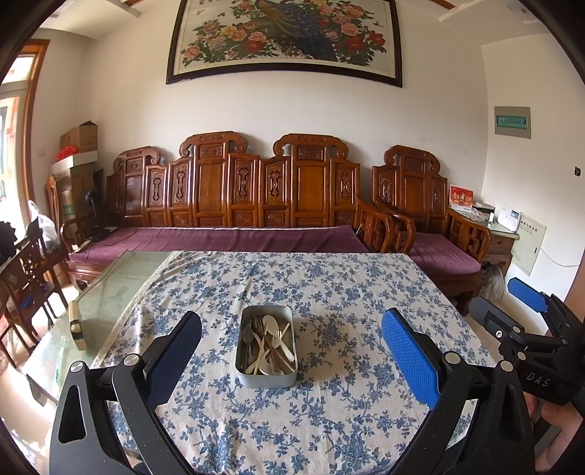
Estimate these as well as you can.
In this photo, of the surface at (285, 362) and the surface at (248, 247), the one closer to the camera is the surface at (285, 362).
Seen from the camera, the surface at (261, 74) lies at a depth of 1.24 meters.
Of the surface at (311, 412) and the surface at (286, 200), the one nearer the lens is the surface at (311, 412).
In this image, the depth of the surface at (179, 183) is roughly 1.46 meters.
The distance from the surface at (282, 196) to the surface at (311, 412) is 1.34 meters.
